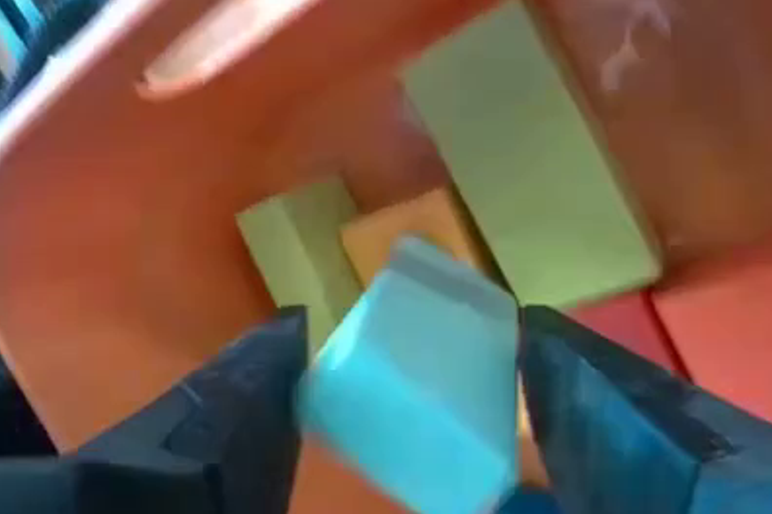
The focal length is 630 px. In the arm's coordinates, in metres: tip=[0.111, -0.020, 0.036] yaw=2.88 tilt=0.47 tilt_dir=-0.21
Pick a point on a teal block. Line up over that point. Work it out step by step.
Teal block: at (416, 382)
Spot straight below the gripper: (421, 337)
Offset right in the image ~ 0.010 m
Offset up in the image ~ 0.009 m, after correcting for the viewing angle (in raw pixels, the point is below the landing spot)
Image right, in the arm's axes = (cos(yaw), sin(yaw)) = (cos(2.88), sin(2.88)) = (-0.966, 0.259)
Image up, in the arm's axes = (-sin(yaw), cos(yaw)) = (-0.259, -0.966)
Move = offset right * image right + offset up * image up = 0.010 * (-0.966, 0.259) + 0.009 * (-0.259, -0.966) = (-0.012, -0.006) m
Goal = tip + move = (0.111, -0.020) + (-0.012, -0.006) = (0.099, -0.026) m
Distance to move = sqrt((-0.012)**2 + (-0.006)**2) = 0.013 m
Lined up before the move (within 0.02 m)? 0.013 < 0.02, so yes
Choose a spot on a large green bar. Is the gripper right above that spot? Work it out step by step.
Large green bar: at (535, 182)
Spot straight below the gripper: (421, 337)
Offset right in the image ~ 0.010 m
Offset up in the image ~ 0.020 m
Image right, in the arm's axes = (cos(yaw), sin(yaw)) = (cos(2.88), sin(2.88)) = (-0.966, 0.259)
Image up, in the arm's axes = (-sin(yaw), cos(yaw)) = (-0.259, -0.966)
Move = offset right * image right + offset up * image up = 0.010 * (-0.966, 0.259) + 0.020 * (-0.259, -0.966) = (-0.015, -0.017) m
Goal = tip + move = (0.111, -0.020) + (-0.015, -0.017) = (0.096, -0.037) m
Distance to move = sqrt((-0.015)**2 + (-0.017)**2) = 0.023 m
Lined up (within 0.02 m)? 0.023 >= 0.02, so no
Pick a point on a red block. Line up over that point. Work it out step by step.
Red block: at (759, 349)
Spot straight below the gripper: (421, 337)
Offset right in the image ~ 0.055 m
Offset up in the image ~ -0.007 m
Image right, in the arm's axes = (cos(yaw), sin(yaw)) = (cos(2.88), sin(2.88)) = (-0.966, 0.259)
Image up, in the arm's axes = (-sin(yaw), cos(yaw)) = (-0.259, -0.966)
Move = offset right * image right + offset up * image up = 0.055 * (-0.966, 0.259) + (-0.007) * (-0.259, -0.966) = (-0.051, 0.021) m
Goal = tip + move = (0.111, -0.020) + (-0.051, 0.021) = (0.060, 0.001) m
Distance to move = sqrt((-0.051)**2 + 0.021**2) = 0.055 m
Lined up before the move (within 0.02 m)? 0.055 >= 0.02, so no
